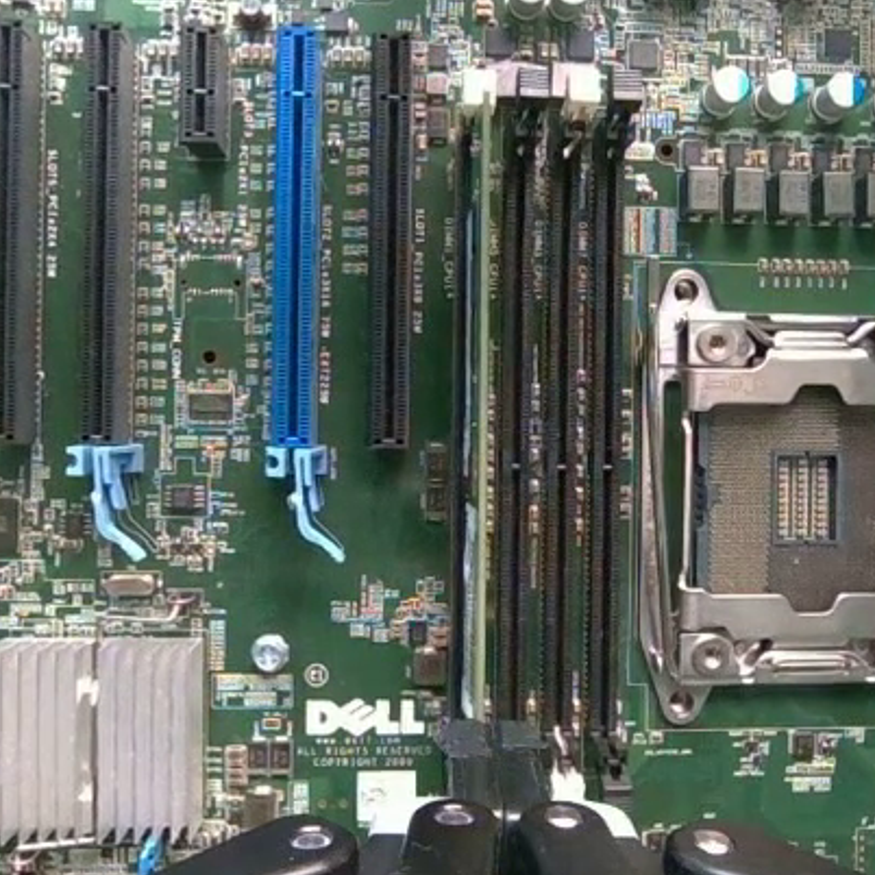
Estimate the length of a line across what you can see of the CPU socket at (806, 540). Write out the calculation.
True span ≈ 8.4 cm
Edge pixels: (802, 316), (809, 682)
Span in the image = √((809 − 802)² + (682 − 316)²) = 366 px
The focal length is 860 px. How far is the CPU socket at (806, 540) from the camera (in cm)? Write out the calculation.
Distance from the camera = focal length × true span ÷ span in the image = 860 × 8.4 ÷ 366 = 19.7 cm
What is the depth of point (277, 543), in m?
0.19
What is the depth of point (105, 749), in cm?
18.4
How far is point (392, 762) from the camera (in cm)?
19.6
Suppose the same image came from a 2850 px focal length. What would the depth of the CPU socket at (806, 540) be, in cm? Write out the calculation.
Distance from the camera = focal length × true span ÷ span in the image = 2850 × 8.4 ÷ 366 = 65.4 cm
